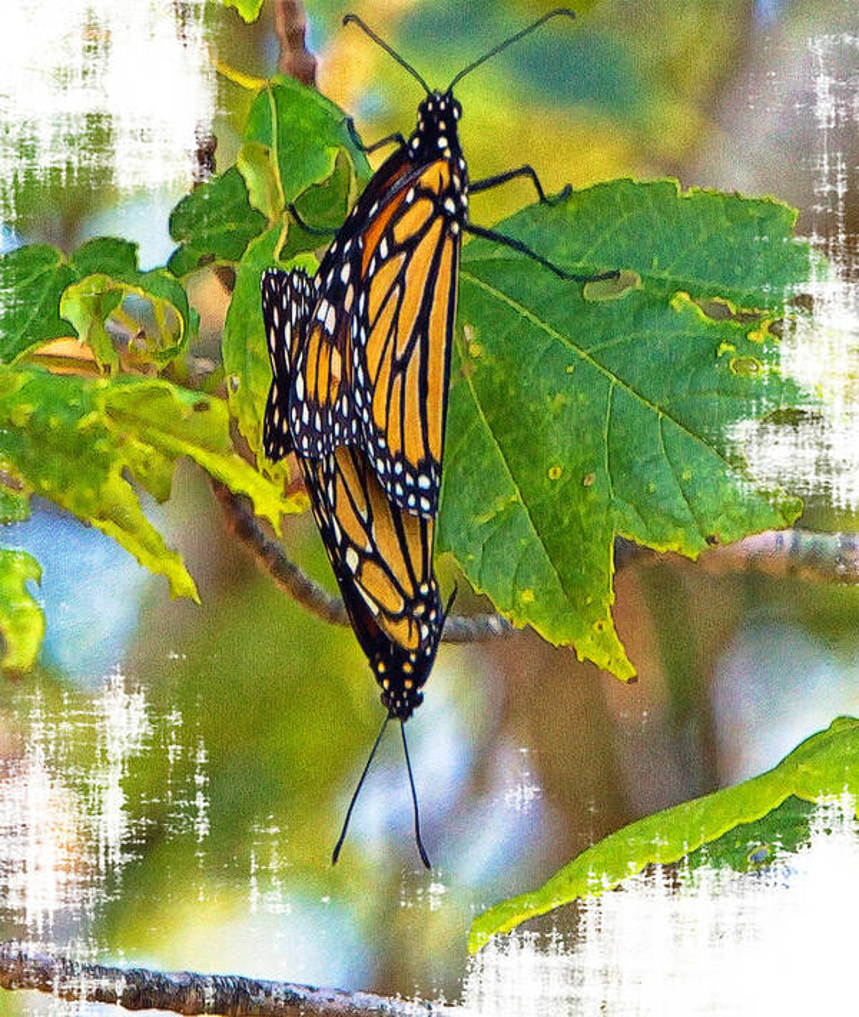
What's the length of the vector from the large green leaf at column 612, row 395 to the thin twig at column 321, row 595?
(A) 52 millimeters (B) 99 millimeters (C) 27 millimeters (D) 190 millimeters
A
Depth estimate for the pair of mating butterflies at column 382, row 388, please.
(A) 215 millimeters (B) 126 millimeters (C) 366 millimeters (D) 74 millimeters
A
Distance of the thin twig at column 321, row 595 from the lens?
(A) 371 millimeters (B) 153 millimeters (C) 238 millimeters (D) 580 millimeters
C
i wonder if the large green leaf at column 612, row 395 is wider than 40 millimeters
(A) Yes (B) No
A
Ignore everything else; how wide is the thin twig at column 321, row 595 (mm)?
4 millimeters
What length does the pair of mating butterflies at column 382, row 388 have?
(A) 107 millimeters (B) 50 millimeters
A
